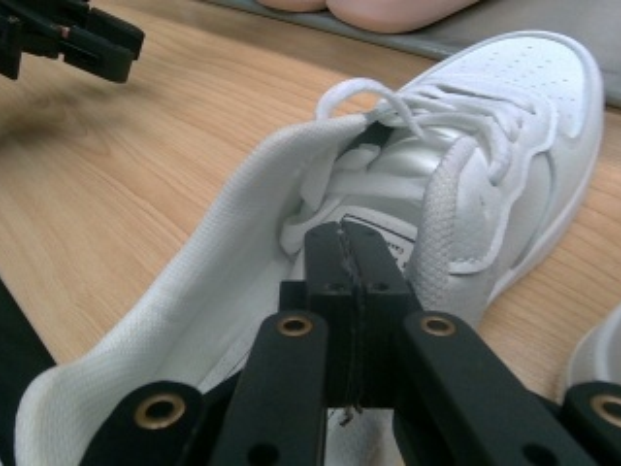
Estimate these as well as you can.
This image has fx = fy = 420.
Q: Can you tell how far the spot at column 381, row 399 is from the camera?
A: 80 mm.
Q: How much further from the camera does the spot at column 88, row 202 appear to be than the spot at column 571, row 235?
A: 70 mm.
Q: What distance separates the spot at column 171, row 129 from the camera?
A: 306 mm.
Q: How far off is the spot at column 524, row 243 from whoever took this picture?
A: 164 mm.
